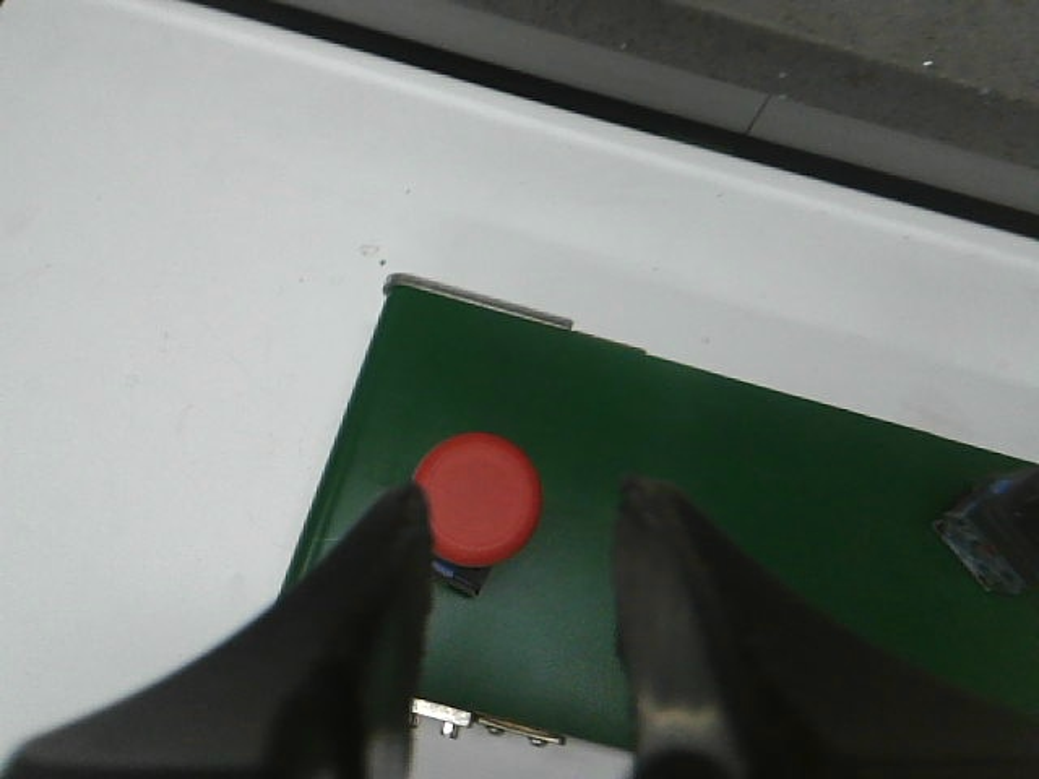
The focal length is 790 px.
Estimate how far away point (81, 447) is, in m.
0.356
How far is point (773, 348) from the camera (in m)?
0.411
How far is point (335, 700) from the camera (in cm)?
7.4
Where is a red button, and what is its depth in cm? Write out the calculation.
Pixel: (481, 486)
Opposite edges: (464, 433), (499, 562)
Size in the image = √((499 - 464)² + (562 - 433)²) = 134 px
Actual size ≈ 4.2 cm
Depth = focal length · actual size / size in the image = 790 · 4.2 / 134 = 24.8 cm
